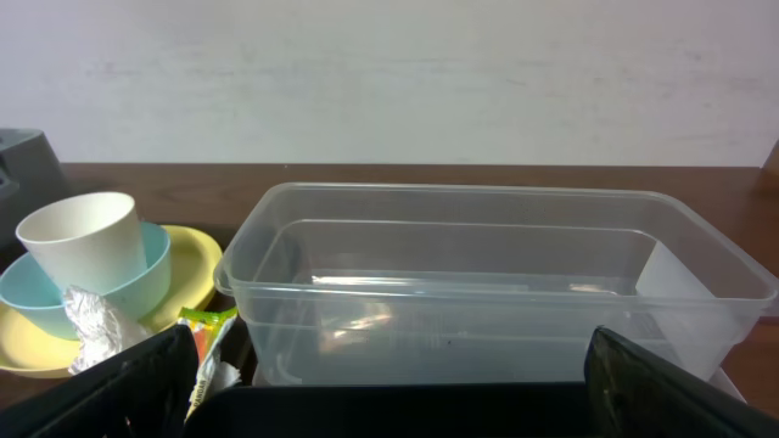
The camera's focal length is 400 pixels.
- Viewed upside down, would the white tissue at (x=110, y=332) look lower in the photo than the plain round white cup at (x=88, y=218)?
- no
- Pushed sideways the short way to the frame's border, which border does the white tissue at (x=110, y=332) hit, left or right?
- left
